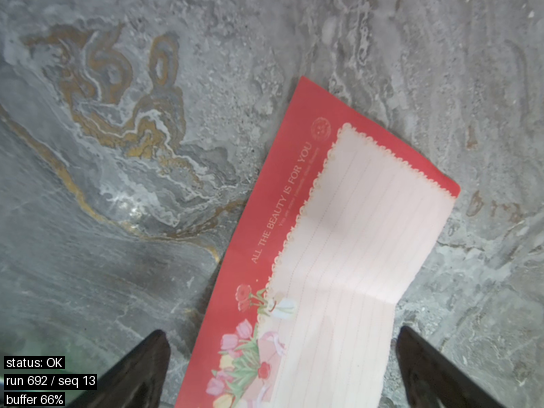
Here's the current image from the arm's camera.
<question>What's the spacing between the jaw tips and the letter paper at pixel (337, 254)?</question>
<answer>56 mm.</answer>
